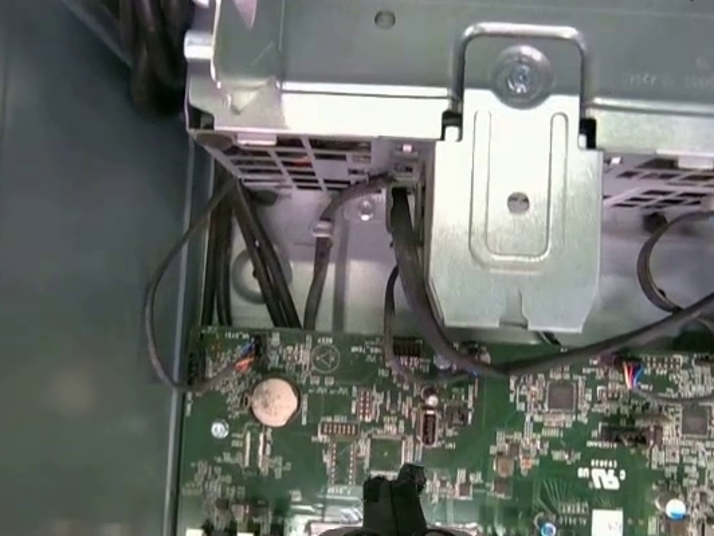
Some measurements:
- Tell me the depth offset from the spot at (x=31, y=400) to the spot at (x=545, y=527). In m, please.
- 0.093 m
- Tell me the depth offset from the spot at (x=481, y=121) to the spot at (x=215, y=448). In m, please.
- 0.076 m
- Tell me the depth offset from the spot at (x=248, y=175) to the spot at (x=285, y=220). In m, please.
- 0.036 m
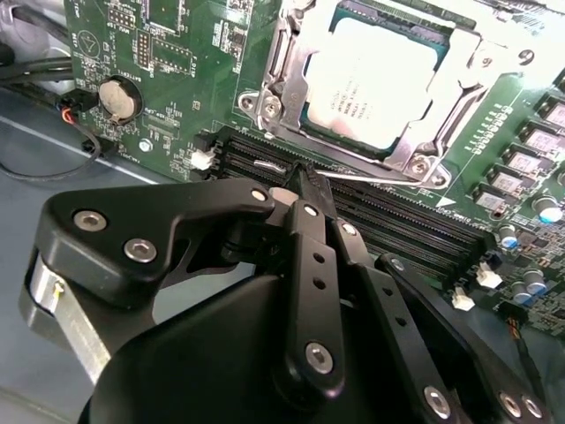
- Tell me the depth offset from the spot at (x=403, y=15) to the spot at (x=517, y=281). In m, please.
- 0.056 m
